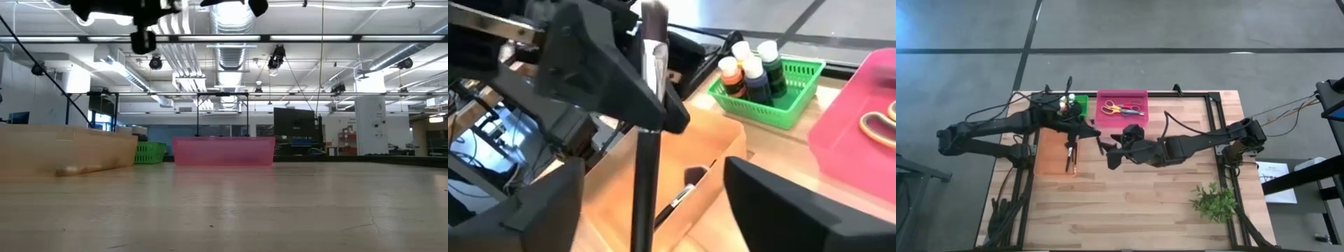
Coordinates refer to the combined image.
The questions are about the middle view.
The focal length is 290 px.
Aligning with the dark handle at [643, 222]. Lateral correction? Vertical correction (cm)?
Left 0.6cm and down 3.5cm

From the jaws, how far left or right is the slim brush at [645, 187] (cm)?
Left 0.5cm

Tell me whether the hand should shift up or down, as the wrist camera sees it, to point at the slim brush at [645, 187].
Down

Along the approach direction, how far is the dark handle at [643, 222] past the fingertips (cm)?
1.3cm

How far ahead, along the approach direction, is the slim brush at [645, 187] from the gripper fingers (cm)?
1.9cm

